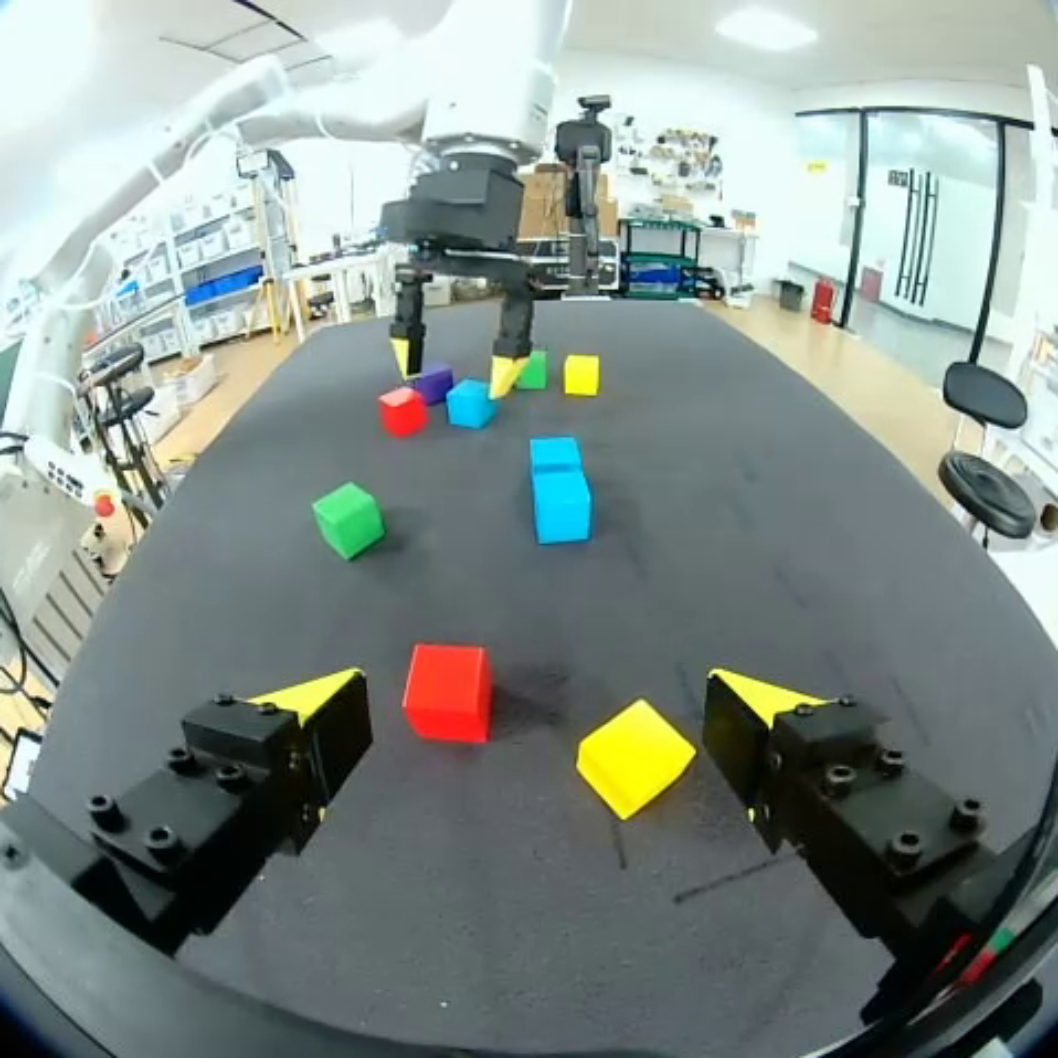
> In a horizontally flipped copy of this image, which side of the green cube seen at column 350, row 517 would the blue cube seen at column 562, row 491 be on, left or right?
left
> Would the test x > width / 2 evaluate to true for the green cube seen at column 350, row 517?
no
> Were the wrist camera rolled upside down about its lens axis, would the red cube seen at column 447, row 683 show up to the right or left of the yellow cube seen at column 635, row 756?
right
